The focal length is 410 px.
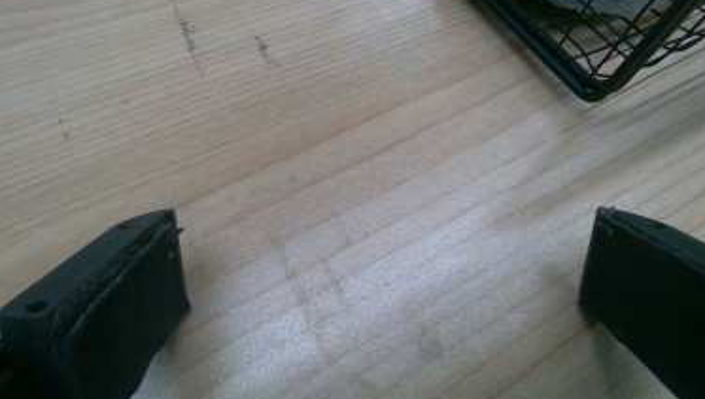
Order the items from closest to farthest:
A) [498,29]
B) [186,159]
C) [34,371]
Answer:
[34,371], [186,159], [498,29]

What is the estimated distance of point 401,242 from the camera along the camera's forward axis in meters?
0.104

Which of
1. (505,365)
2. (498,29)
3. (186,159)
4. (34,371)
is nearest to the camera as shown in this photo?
(34,371)

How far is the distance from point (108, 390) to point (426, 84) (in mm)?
110

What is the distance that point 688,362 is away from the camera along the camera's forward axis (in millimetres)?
67

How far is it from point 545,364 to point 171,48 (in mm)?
139

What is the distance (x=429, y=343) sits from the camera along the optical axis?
3.65 inches

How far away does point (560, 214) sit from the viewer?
0.353 feet

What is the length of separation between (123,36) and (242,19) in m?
0.040

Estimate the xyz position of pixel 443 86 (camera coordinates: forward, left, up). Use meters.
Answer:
(0.126, -0.028, 0.035)

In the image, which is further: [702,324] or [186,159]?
[186,159]

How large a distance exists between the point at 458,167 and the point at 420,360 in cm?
5.2

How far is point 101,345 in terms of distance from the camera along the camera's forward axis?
60 mm

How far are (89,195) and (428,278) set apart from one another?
9.1cm

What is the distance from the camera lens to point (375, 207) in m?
0.108

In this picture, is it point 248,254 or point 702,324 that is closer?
point 702,324

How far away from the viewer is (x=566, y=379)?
3.55 inches

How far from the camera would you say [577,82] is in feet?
0.389

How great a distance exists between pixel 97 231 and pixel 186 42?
68 mm

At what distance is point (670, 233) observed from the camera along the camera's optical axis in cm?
7.2

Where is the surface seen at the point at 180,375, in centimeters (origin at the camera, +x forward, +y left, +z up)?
(8.9, 3.8, -3.9)

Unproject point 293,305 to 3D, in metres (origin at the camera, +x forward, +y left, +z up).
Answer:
(0.096, 0.014, -0.025)

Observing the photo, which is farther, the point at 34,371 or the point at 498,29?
the point at 498,29
